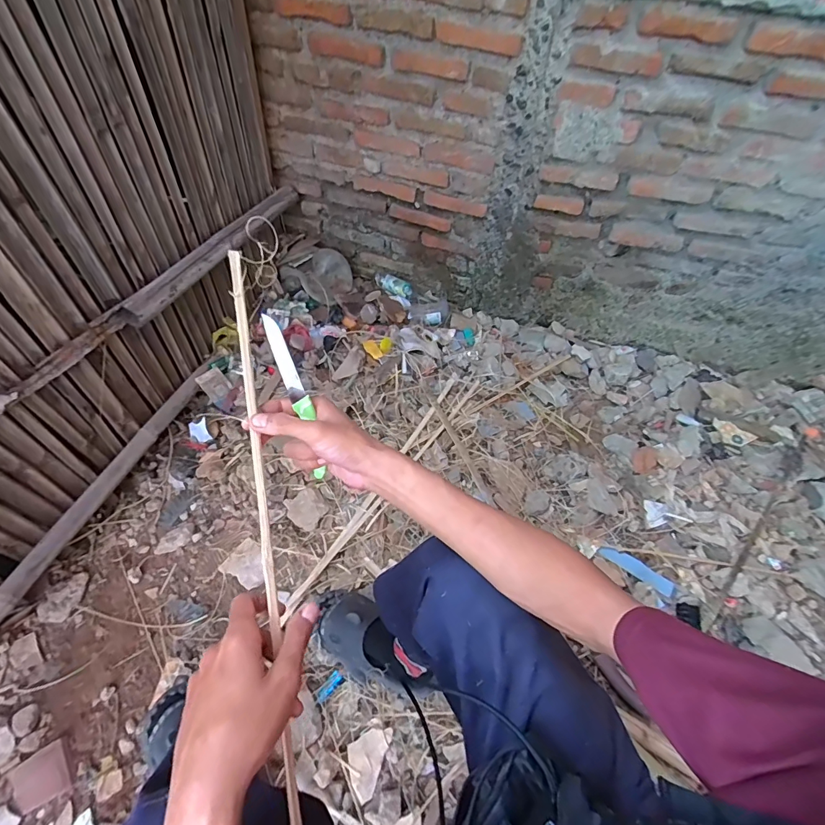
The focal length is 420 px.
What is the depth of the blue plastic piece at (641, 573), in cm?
106.1
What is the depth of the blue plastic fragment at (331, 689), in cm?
86.1
